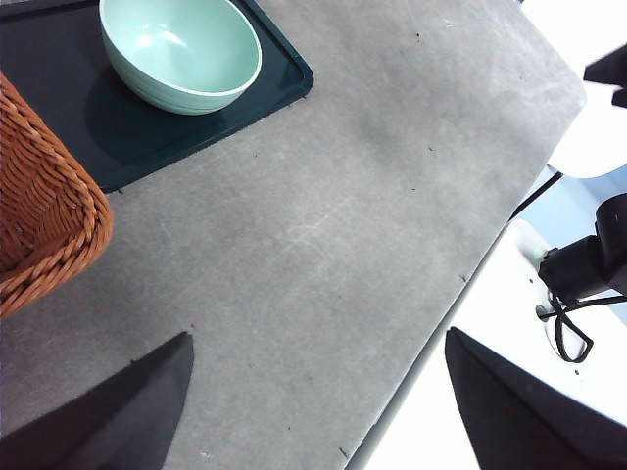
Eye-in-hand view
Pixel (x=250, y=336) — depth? Close to 32 centimeters.
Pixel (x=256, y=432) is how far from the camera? Its depth is about 30 centimeters.
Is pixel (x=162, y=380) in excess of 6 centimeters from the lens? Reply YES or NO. YES.
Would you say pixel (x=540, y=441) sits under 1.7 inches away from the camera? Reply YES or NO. NO.
